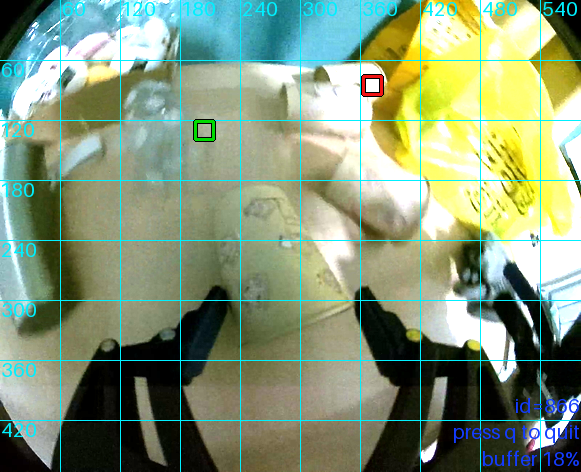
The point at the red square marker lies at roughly 229 mm from the camera.
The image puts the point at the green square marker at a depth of 202 mm.
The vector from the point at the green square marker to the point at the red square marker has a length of 217 mm.
